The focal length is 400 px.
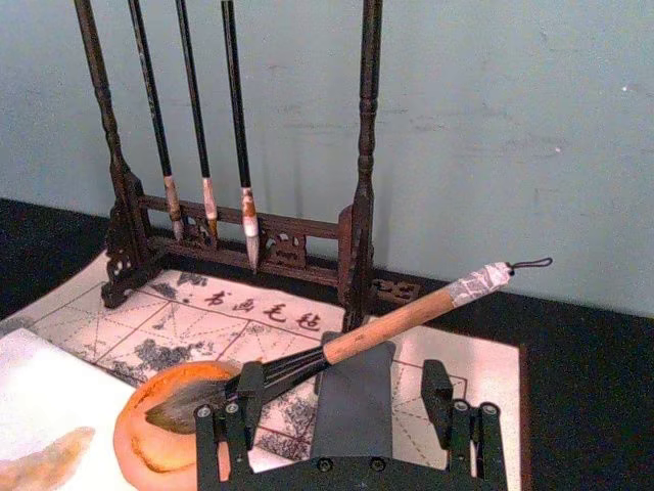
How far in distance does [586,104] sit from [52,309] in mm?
548

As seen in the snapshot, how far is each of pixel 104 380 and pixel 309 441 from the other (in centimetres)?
17.8

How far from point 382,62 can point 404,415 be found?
0.312m

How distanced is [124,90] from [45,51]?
0.134m

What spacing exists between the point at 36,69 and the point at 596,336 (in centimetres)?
75.9

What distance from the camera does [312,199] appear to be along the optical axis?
48.3 centimetres

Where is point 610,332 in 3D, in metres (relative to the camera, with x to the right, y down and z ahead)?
(0.267, 0.081, 0.372)

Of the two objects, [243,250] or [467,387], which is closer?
[467,387]

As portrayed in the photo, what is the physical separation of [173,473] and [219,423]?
0.139m

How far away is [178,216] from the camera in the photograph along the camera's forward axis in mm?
381

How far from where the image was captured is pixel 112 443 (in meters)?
0.280

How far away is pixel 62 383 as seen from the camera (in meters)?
0.327

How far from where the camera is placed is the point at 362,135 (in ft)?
0.959

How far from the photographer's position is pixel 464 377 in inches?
12.78

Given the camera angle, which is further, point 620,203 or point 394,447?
point 620,203

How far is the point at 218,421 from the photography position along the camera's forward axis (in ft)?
0.456

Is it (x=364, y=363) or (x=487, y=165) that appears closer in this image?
(x=364, y=363)

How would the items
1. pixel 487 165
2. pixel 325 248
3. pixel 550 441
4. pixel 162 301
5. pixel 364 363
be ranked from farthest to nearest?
pixel 325 248 > pixel 162 301 > pixel 487 165 > pixel 550 441 > pixel 364 363

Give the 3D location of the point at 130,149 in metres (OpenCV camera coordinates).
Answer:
(-0.271, -0.134, 0.559)

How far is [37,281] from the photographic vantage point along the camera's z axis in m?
0.472

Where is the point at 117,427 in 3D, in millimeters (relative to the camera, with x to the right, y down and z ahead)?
(-141, 123, 271)

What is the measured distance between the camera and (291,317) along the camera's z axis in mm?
397

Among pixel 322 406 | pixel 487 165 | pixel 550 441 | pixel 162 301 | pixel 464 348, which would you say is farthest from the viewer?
pixel 162 301
